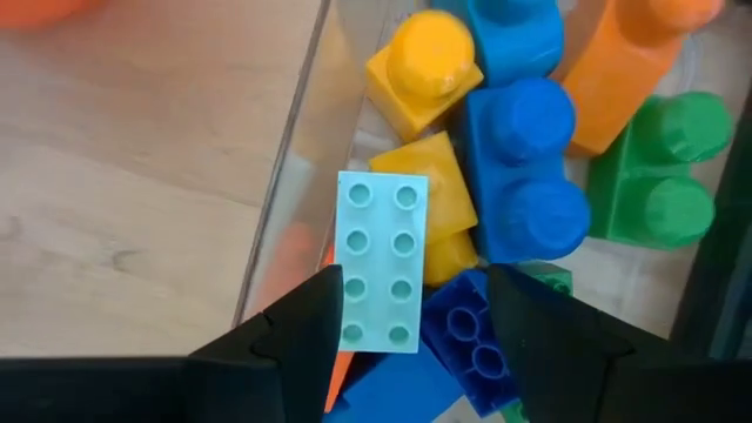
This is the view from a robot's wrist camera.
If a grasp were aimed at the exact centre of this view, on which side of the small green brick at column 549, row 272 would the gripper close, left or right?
Left
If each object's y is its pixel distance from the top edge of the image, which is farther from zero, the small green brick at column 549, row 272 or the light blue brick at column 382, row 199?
The small green brick
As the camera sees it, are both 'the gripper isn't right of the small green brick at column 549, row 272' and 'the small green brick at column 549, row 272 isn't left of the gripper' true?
Yes
